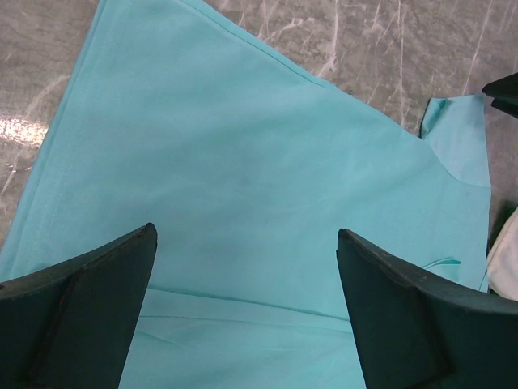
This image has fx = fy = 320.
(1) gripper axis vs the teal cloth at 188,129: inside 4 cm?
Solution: No
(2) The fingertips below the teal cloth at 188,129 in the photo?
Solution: Yes.
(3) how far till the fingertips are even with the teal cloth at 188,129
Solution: 4.8 in in the pointing direction.
